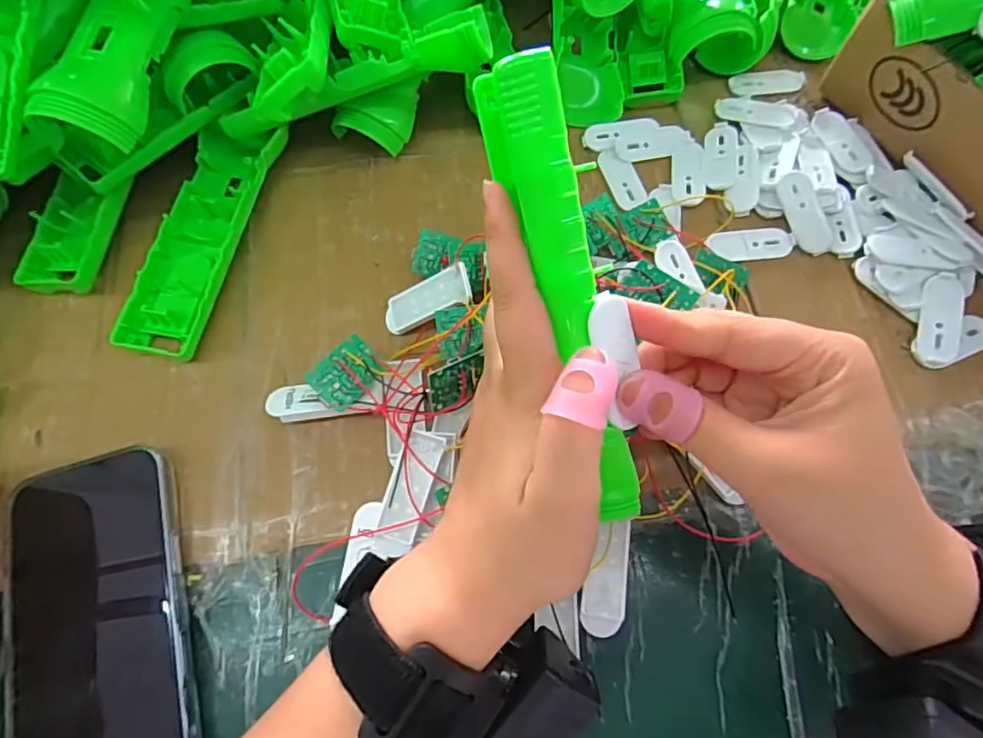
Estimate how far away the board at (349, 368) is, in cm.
28.7
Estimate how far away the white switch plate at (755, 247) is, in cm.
33.2
